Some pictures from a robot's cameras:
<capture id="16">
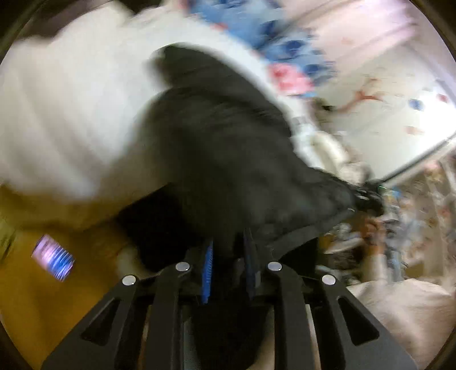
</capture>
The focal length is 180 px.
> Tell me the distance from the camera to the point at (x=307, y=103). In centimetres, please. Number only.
124
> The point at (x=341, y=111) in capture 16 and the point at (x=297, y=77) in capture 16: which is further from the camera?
point at (x=341, y=111) in capture 16
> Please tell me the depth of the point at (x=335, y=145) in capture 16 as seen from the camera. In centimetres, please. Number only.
88
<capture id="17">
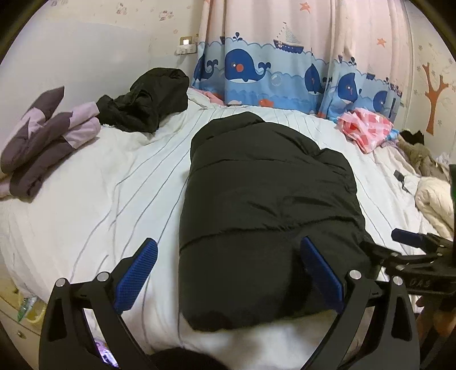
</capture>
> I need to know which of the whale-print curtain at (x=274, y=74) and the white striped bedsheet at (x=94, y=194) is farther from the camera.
whale-print curtain
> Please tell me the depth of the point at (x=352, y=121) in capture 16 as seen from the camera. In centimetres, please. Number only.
147
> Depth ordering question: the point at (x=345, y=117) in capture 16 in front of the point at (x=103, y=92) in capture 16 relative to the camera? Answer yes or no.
No.
